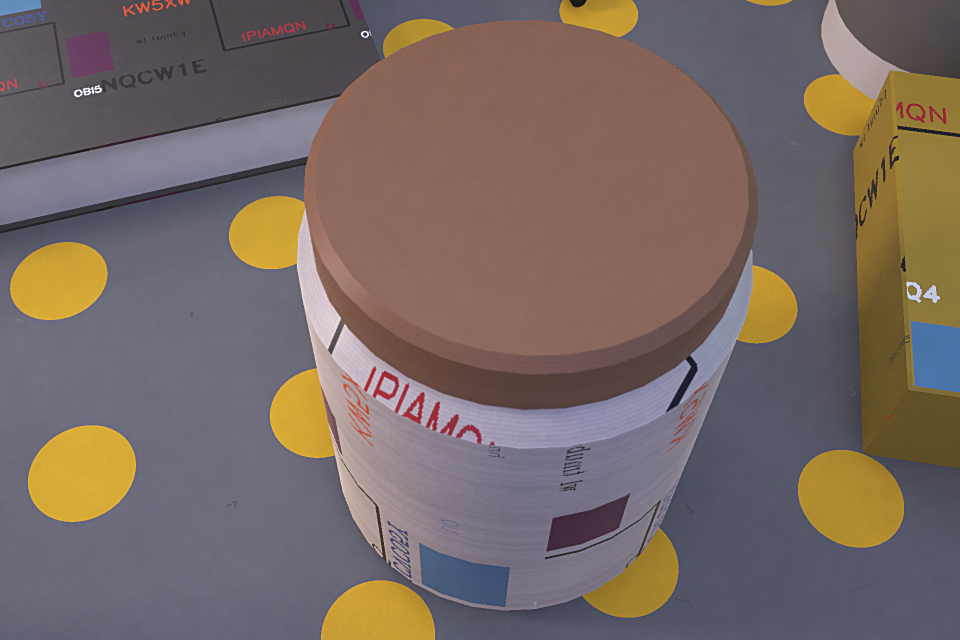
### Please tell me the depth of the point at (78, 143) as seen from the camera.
28.9 cm, roughly.

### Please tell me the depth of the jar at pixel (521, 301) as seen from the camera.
16.6 cm, roughly.

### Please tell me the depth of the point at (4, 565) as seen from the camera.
25.3 cm, roughly.

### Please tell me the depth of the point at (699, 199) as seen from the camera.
17.8 cm, roughly.

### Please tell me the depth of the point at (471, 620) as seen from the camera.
24.8 cm, roughly.

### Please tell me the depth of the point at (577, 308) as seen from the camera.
16.6 cm, roughly.

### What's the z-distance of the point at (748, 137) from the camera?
The point at (748, 137) sits about 32.8 cm away.

